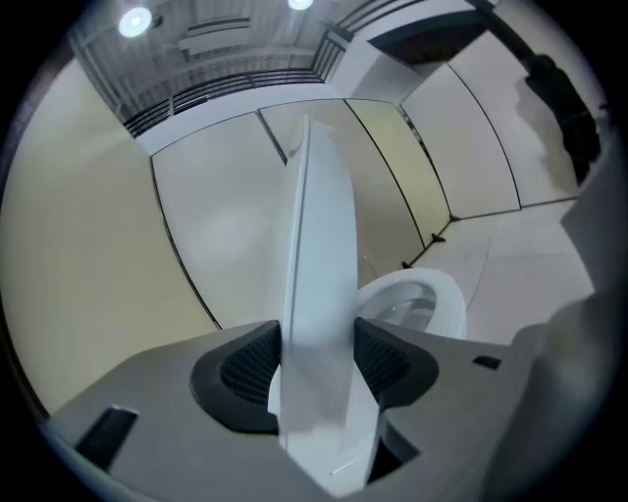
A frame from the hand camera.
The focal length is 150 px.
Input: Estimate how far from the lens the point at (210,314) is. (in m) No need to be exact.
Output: 0.72 meters
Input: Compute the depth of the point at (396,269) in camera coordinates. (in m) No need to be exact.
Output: 1.15 meters
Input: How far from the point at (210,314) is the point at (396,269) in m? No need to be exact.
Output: 1.38 meters
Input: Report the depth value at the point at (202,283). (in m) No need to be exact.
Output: 0.72 meters
